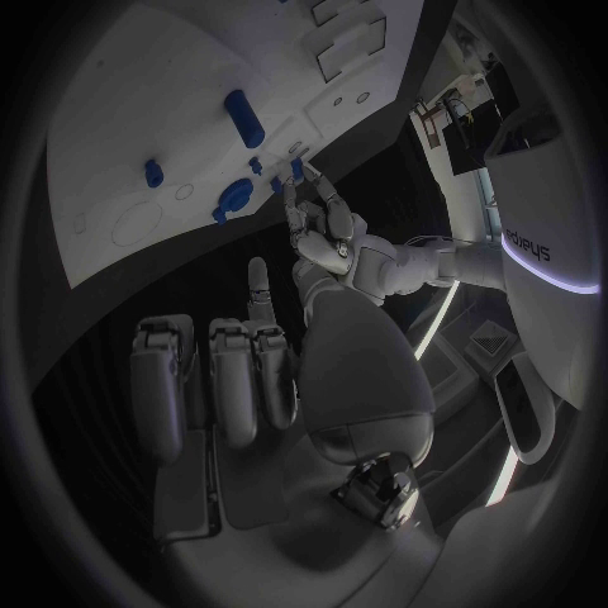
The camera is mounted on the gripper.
depth to the surface at column 171, row 200:
15 cm
which nearer the surface at column 326, row 153 or the surface at column 253, row 184:
The surface at column 253, row 184
the surface at column 191, row 157 distance to camera:
11 cm
the surface at column 215, row 184 vs the surface at column 226, row 207 nearer:
The surface at column 215, row 184
the surface at column 303, row 174 ↔ the surface at column 191, row 157 distance:
22 cm
real distance the surface at column 171, row 200 to the surface at column 215, row 184:
6 cm
the surface at column 253, row 184 to the surface at column 326, row 153 straight line:
20 cm
